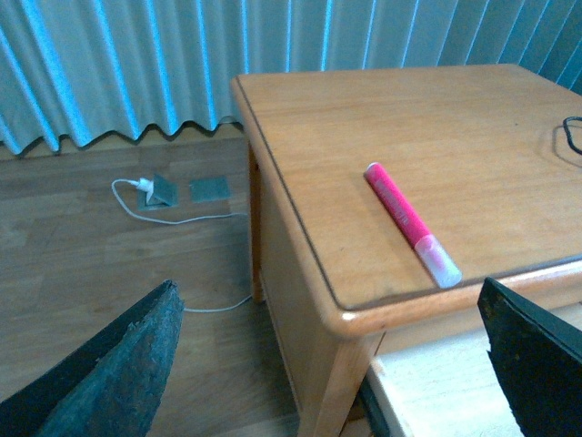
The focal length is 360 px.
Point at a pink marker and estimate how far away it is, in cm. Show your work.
Location: (411, 223)
Opposite edges: (402, 232), (421, 218)
Apparent size = √((421 − 402)² + (232 − 218)²) = 24 px
True size ≈ 1.8 cm
Distance = focal length × true size / apparent size = 360 × 1.8 / 24 = 27.0 cm
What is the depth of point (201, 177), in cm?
127.9
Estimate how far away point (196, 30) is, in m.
1.237
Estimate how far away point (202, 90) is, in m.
1.397
